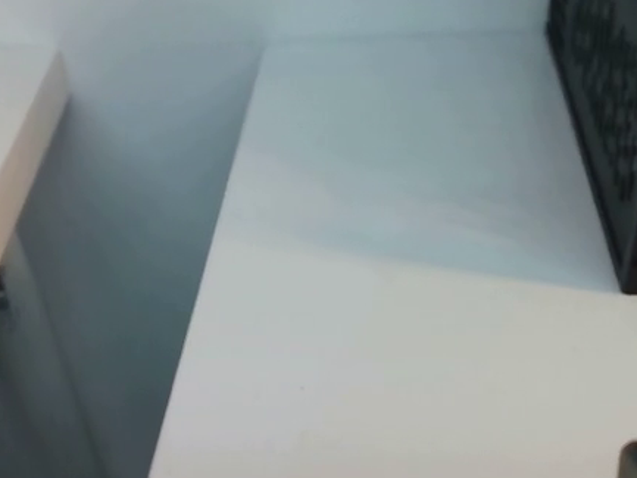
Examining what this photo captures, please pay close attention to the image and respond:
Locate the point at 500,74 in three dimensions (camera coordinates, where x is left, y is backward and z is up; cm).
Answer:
(-11.3, -55.7, 10.2)

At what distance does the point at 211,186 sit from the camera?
69.3 cm

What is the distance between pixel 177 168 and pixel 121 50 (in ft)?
0.326

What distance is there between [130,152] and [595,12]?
0.364 m

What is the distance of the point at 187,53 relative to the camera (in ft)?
2.055

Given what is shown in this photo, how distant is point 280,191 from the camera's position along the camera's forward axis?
0.466 meters

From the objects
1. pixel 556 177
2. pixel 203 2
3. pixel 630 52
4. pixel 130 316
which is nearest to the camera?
pixel 630 52

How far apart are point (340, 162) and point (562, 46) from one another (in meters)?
0.161

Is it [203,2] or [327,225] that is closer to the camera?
[327,225]

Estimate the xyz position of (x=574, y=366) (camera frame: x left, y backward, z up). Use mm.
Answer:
(-101, -349, -51)

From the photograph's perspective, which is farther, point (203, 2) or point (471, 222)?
point (203, 2)

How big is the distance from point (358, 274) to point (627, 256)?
117 millimetres

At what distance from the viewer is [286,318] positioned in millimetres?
384

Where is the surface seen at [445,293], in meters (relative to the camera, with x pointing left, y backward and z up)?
(-0.056, -0.391, -0.024)

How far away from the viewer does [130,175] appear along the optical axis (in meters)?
0.691

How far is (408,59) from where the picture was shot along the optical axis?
0.581 m

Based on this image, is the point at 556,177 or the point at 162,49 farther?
the point at 162,49

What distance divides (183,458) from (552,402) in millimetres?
140

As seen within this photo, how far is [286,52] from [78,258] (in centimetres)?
26.9

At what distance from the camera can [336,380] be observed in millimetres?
352

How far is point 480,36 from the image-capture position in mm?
600

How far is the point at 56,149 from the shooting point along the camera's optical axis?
2.236 ft

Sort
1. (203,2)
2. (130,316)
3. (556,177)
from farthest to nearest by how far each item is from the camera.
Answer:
(130,316) > (203,2) > (556,177)
